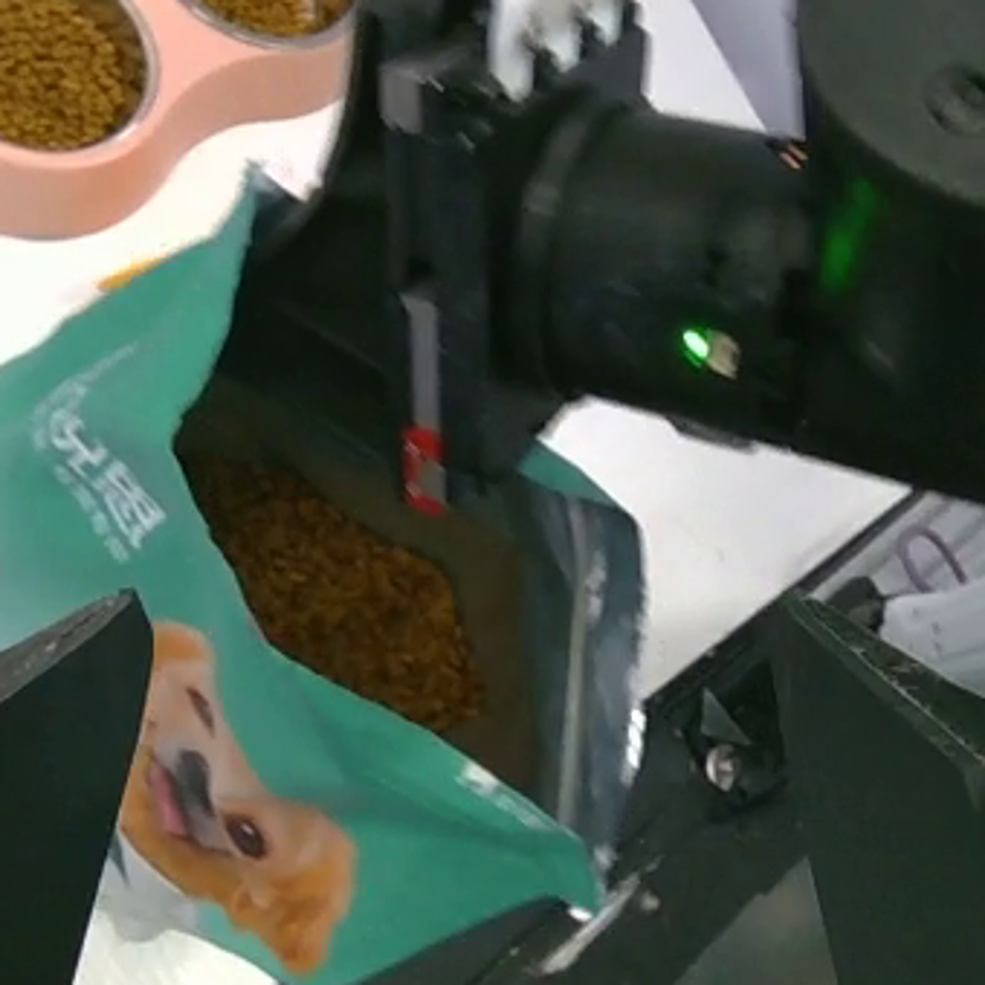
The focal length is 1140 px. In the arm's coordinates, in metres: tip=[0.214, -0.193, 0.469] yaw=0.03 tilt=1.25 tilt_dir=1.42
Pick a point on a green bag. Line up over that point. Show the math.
Green bag: pixel (305, 830)
Spot straight below the gripper: (170, 746)
Error right in the picture: about 0.032 m
Error up in the picture: about -0.021 m
Picture right, in the arm's axes = (cos(yaw), sin(yaw)) = (cos(0.03), sin(0.03)) = (1.000, 0.030)
Picture up, in the arm's axes = (-sin(yaw), cos(yaw)) = (-0.030, 1.000)
Move = error right * picture right + error up * picture up = 0.032 * (1.000, 0.030) + (-0.021) * (-0.030, 1.000) = (0.033, -0.020) m
Goal = tip + move = (0.214, -0.193) + (0.033, -0.020) = (0.247, -0.213) m
Distance to move = sqrt(0.033^2 + (-0.020)^2) = 0.039 m
Already lined up (within 0.02 m)? 0.039 >= 0.02, so no
